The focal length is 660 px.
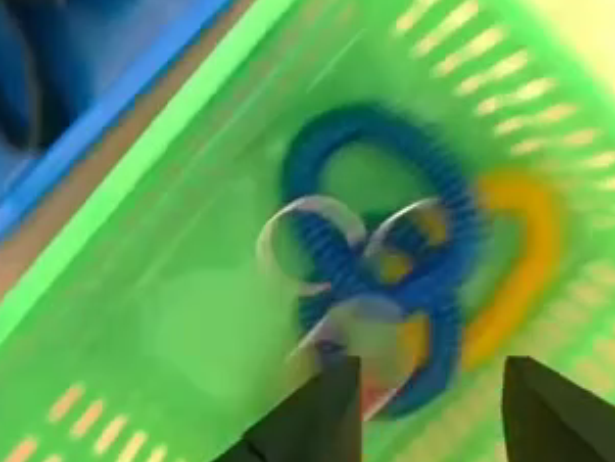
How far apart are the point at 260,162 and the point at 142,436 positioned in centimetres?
8.2

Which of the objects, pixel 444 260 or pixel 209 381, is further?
pixel 209 381

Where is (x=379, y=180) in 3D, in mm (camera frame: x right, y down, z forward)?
(19, -13, 176)

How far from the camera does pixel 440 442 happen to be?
173 mm

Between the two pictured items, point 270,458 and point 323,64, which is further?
point 323,64

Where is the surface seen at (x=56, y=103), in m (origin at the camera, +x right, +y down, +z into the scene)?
(-0.062, -0.032, 0.173)

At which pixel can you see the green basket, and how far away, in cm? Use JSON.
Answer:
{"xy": [99, 450], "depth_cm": 17.3}

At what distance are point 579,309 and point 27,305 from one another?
0.427 feet

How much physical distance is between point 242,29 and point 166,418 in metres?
0.12

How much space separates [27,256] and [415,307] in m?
0.10

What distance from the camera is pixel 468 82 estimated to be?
0.522 ft

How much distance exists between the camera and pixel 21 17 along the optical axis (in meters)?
0.17

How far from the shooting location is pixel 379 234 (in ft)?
0.57

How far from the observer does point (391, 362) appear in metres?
0.17

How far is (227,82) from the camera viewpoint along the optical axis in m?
0.12

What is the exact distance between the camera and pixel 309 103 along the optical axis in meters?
0.17

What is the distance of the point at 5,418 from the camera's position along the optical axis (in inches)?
6.26

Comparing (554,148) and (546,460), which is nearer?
(546,460)
